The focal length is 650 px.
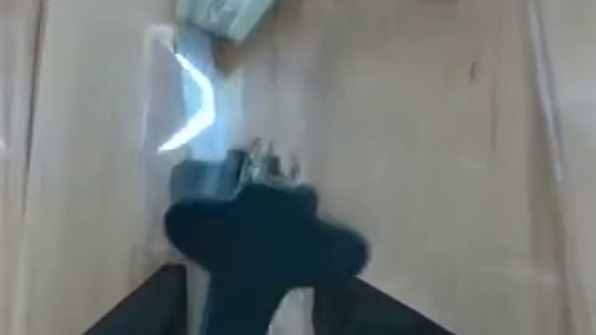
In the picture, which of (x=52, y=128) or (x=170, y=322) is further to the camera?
(x=52, y=128)

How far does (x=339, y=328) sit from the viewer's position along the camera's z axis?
0.298 feet

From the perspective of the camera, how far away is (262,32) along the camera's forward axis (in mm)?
197

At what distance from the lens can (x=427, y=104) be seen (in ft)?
0.68

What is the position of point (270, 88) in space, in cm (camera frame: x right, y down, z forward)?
(-0.9, -2.3, 19.4)

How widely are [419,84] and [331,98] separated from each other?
29 mm

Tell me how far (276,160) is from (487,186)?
0.218 feet

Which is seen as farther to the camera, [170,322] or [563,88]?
[563,88]

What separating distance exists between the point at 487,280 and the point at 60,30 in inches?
5.75

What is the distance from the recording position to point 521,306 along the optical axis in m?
0.20

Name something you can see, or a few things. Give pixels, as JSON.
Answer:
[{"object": "dark stapler remover", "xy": [248, 248]}]

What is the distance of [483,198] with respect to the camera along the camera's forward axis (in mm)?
206

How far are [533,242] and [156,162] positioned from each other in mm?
116

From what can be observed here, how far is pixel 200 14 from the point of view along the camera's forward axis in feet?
0.60

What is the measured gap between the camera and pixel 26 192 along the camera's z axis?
0.17 m

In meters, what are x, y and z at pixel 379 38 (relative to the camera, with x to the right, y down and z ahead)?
(0.024, -0.040, 0.209)

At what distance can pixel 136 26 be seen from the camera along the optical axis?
19.1 cm
